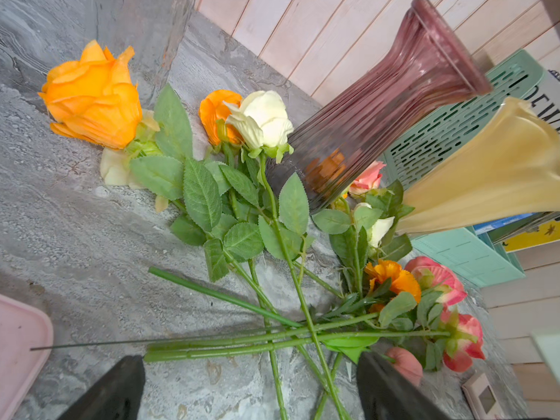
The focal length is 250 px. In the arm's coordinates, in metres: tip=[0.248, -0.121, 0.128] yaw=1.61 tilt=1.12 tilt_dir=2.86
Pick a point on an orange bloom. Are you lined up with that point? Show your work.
Orange bloom: pixel (90, 96)
Where the gripper would land, going straight down: (161, 373)
Error right in the image ≈ -0.089 m
Error up in the image ≈ 0.134 m
Image right, in the arm's axes = (cos(yaw), sin(yaw)) = (cos(1.61), sin(1.61)) = (-0.039, 0.999)
Image up, in the arm's axes = (-sin(yaw), cos(yaw)) = (-0.999, -0.039)
Move = error right × image right + error up × image up = -0.089 × (-0.039, 0.999) + 0.134 × (-0.999, -0.039) = (-0.130, -0.094) m
New position = tip + move = (0.248, -0.121) + (-0.130, -0.094) = (0.118, -0.215) m
Length of the move = √((-0.130)² + (-0.094)²) = 0.160 m
Lined up (within 0.02 m)? 0.160 ≥ 0.02, so no
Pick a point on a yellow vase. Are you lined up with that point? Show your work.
Yellow vase: pixel (507, 175)
Where the gripper would land, going straight down: (161, 373)
Error right in the image ≈ 0.298 m
Error up in the image ≈ 0.174 m
Image right, in the arm's axes = (cos(yaw), sin(yaw)) = (cos(1.61), sin(1.61)) = (-0.039, 0.999)
Image up, in the arm's axes = (-sin(yaw), cos(yaw)) = (-0.999, -0.039)
Move = error right × image right + error up × image up = 0.298 × (-0.039, 0.999) + 0.174 × (-0.999, -0.039) = (-0.185, 0.291) m
New position = tip + move = (0.248, -0.121) + (-0.185, 0.291) = (0.063, 0.170) m
Length of the move = √((-0.185)² + 0.291²) = 0.345 m
Lined up (within 0.02 m)? 0.345 ≥ 0.02, so no
